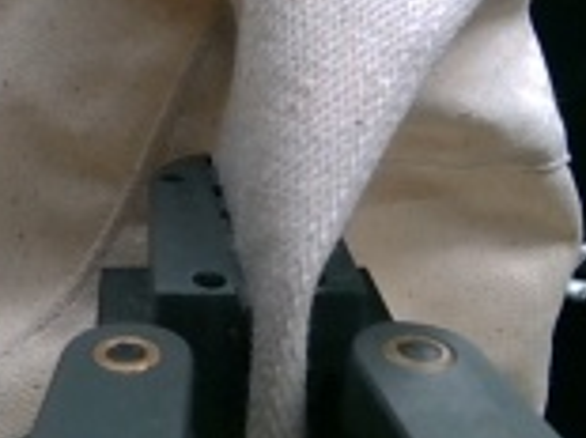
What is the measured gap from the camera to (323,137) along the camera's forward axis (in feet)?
0.291

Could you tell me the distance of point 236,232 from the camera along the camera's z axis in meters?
0.095

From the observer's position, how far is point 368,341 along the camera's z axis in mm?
78

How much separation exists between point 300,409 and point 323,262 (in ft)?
0.050

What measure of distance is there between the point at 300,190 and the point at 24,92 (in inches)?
3.38

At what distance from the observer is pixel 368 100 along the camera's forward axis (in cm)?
9.0

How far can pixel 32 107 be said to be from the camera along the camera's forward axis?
0.153 m

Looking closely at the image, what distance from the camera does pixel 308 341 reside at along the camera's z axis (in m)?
0.086

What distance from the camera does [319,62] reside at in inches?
3.52

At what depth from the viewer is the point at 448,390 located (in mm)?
72

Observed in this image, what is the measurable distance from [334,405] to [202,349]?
14 mm

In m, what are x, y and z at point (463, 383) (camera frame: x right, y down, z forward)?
(0.014, 0.014, 0.073)

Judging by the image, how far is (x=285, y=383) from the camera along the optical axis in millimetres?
84

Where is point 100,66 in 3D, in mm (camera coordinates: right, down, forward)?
(-38, -30, 158)

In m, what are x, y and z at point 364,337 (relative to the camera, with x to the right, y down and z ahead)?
(0.006, 0.011, 0.079)

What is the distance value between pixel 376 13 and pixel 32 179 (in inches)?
3.47
